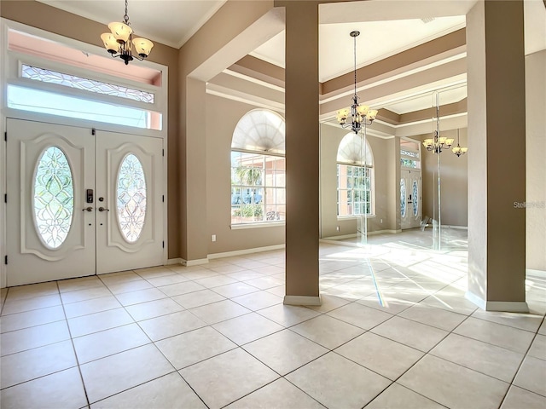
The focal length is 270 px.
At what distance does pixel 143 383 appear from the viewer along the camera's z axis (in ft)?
5.55

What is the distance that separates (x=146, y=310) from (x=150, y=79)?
3892mm

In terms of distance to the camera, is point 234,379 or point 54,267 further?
point 54,267

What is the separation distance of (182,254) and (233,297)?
6.79 ft

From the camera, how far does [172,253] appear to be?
16.3ft

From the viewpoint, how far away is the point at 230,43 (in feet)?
12.3

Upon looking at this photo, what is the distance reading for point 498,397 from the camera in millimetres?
1561

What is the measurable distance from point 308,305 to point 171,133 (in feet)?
12.4

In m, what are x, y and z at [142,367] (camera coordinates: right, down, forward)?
(-0.89, 1.11, 1.86)

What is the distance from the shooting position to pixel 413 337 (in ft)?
7.39

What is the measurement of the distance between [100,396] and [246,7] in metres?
4.08

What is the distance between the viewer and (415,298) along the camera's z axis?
10.4 ft

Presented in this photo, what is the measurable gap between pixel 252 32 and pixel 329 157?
4.47 metres

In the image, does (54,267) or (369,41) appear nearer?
(54,267)

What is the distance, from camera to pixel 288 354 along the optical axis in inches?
79.4

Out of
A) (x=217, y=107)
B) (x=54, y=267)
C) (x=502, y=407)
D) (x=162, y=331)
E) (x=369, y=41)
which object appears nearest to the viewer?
(x=502, y=407)

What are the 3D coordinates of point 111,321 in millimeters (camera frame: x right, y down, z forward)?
(-1523, 1105, 2584)

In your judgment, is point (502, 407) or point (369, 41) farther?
point (369, 41)

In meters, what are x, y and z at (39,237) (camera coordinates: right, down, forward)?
(-3.17, 0.45, 3.72)

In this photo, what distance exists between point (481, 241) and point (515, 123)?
1.26 m

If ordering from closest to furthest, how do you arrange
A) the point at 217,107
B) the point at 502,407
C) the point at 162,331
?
the point at 502,407
the point at 162,331
the point at 217,107

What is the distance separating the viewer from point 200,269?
179 inches

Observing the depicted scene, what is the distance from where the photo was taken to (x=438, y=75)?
4.88 m
